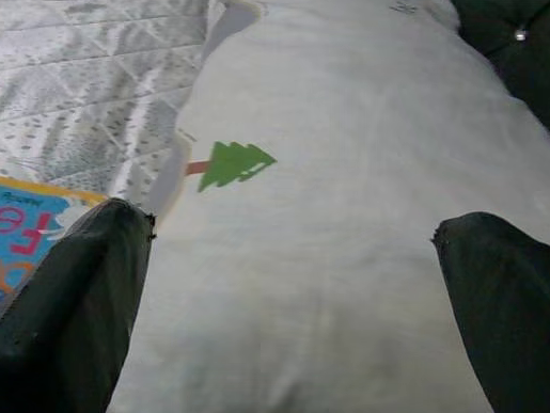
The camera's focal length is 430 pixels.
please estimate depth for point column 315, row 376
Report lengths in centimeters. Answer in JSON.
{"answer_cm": 21.1}
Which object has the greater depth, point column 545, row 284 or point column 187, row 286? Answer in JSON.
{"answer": "point column 187, row 286"}
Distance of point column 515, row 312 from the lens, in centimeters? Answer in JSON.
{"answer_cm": 7.6}
